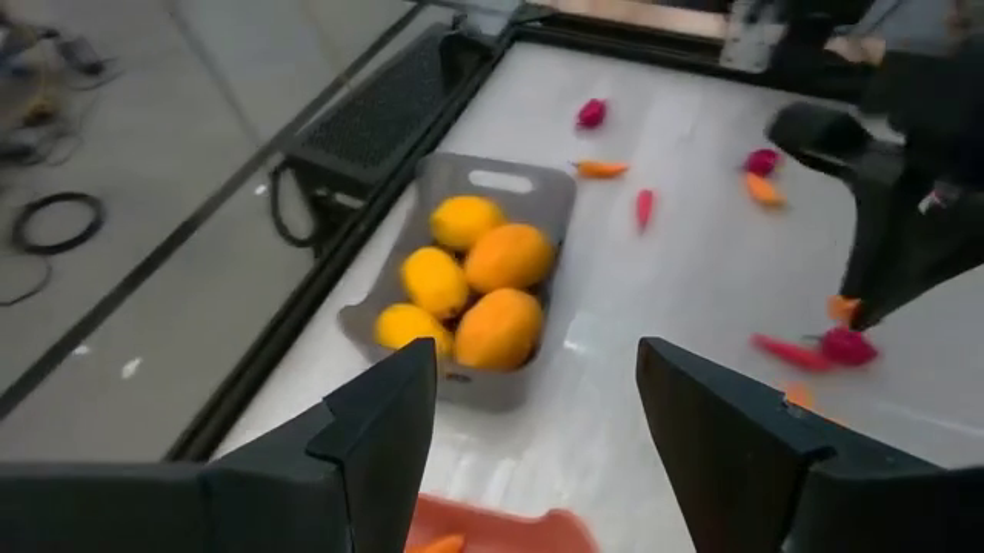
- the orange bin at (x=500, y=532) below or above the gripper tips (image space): Below.
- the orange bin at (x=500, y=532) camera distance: 298 millimetres.
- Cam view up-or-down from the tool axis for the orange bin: Down.
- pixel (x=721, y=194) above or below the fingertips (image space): Above.
